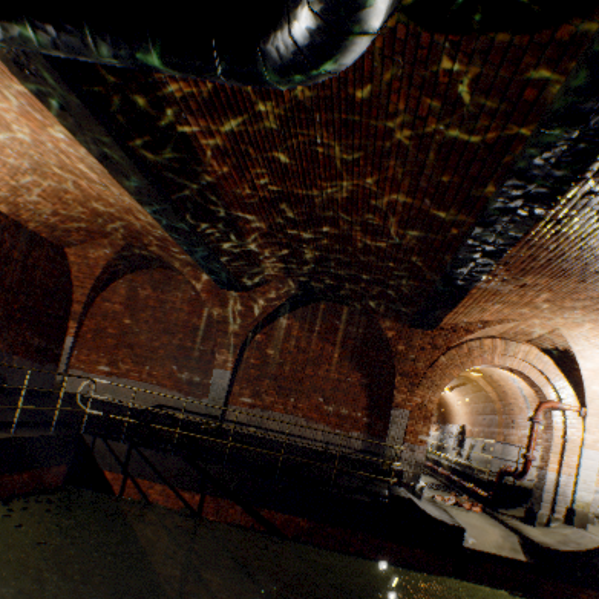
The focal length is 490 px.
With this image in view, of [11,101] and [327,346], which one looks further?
[327,346]

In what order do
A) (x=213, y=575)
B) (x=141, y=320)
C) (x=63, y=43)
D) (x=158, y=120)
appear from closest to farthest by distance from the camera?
(x=63, y=43)
(x=158, y=120)
(x=213, y=575)
(x=141, y=320)

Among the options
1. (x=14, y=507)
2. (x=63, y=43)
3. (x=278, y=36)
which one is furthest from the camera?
(x=14, y=507)

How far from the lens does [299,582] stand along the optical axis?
33.1 ft

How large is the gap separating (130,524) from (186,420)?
3248 millimetres

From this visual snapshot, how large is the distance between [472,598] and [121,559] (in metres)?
7.93

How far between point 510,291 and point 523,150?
5.05 meters

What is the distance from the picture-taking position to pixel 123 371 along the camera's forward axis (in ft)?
45.9

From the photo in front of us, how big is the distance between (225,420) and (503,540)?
25.2ft

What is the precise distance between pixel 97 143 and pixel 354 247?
452 centimetres

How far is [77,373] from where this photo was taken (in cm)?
1412

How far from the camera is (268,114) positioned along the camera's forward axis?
5795 mm

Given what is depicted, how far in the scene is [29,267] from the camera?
488 inches

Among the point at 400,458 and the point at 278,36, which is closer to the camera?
the point at 278,36

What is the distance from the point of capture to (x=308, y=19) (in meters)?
3.44

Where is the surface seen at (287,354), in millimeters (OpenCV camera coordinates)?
(-330, 1607, 13649)

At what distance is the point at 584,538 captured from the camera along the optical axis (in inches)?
403

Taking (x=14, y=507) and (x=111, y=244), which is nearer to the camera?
(x=14, y=507)

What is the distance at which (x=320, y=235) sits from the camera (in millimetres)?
9022

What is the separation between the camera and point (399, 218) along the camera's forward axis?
7.26 meters

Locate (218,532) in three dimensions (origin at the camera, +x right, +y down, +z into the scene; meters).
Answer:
(-1.84, 5.30, 10.54)

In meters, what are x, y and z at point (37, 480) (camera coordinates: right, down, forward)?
(-5.48, 3.82, 10.00)

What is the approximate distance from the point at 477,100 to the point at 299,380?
9.96 meters
